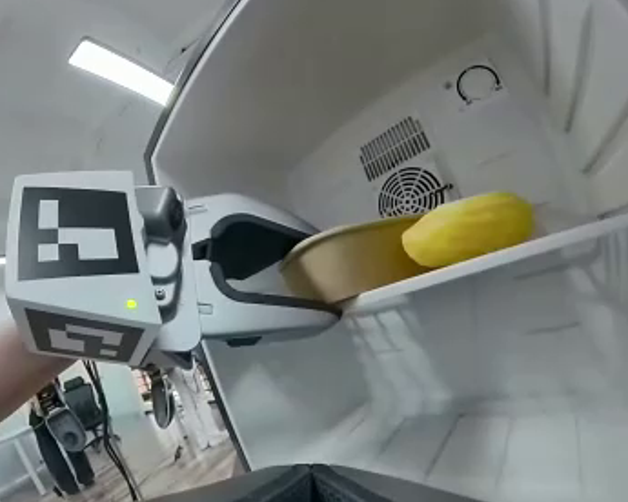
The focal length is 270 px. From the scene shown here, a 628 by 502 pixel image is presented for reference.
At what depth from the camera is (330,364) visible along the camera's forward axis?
1.221 feet

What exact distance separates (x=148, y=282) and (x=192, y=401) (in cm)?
325.3

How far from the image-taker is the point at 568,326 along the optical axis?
221mm

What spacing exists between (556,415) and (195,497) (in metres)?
0.32

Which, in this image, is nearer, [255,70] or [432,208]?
[255,70]

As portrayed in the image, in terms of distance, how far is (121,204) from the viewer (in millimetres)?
128

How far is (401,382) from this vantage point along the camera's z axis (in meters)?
0.35

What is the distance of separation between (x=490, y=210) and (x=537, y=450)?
20.6 centimetres

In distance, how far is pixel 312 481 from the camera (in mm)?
80

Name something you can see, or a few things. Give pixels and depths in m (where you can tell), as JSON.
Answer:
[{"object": "container", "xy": [350, 259], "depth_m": 0.192}, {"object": "shelf", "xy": [567, 240]}]

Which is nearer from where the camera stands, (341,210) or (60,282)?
(60,282)

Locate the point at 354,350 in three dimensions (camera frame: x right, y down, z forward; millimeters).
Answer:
(63, 151, 401)

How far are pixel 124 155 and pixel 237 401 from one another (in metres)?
2.74

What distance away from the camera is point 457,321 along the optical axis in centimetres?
30.6

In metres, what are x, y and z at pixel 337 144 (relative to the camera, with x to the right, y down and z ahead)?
(0.034, -0.156, 0.405)

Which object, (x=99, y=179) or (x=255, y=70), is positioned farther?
(x=255, y=70)

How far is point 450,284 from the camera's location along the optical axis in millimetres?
313

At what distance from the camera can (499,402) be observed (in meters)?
0.25
